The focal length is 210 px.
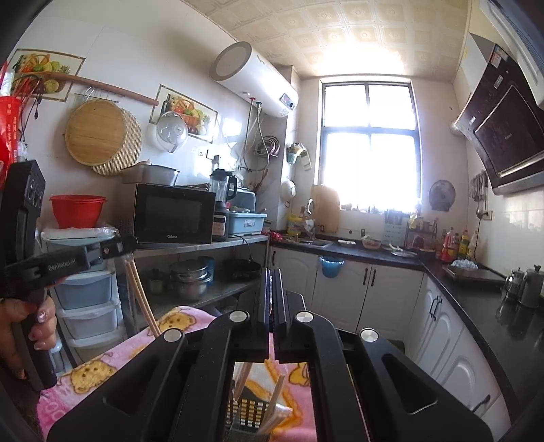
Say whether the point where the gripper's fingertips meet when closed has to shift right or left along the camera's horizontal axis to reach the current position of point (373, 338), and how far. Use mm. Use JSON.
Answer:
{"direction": "right", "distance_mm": 37}

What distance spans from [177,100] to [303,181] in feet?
4.832

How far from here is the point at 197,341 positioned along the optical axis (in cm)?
6.9

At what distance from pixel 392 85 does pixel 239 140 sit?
6.330ft

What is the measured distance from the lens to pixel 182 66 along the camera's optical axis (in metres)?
1.102

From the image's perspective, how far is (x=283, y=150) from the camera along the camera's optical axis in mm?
1957

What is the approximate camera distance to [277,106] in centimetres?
170.5

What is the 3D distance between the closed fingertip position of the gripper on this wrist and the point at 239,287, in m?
1.383

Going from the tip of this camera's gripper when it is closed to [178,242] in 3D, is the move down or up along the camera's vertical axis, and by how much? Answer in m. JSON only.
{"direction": "down", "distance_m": 0.051}

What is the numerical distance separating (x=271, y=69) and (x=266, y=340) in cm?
184.7

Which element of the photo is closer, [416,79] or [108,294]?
[108,294]

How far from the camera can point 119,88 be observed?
763mm

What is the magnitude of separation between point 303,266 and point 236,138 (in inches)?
48.97

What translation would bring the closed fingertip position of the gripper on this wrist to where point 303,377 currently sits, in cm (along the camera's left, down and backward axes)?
(-9.1, 38.1, -32.1)

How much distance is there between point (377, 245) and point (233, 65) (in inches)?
72.91

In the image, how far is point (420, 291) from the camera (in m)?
1.139

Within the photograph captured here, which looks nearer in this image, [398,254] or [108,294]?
[108,294]

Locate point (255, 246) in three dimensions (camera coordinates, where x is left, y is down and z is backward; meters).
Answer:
(0.126, 0.192, -1.778)

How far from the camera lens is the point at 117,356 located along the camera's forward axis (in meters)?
0.377

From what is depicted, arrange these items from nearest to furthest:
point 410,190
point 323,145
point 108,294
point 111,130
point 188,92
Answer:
point 108,294, point 111,130, point 188,92, point 410,190, point 323,145

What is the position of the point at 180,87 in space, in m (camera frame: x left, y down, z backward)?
(0.636, -0.962, -1.147)

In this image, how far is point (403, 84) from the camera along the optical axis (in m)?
1.648

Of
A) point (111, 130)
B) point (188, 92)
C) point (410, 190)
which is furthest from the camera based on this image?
point (410, 190)

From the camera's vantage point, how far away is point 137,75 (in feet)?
2.772

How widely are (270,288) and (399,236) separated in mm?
1970

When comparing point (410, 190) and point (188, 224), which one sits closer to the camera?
point (188, 224)

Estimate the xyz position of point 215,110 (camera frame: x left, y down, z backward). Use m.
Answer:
(0.444, -0.922, -1.483)
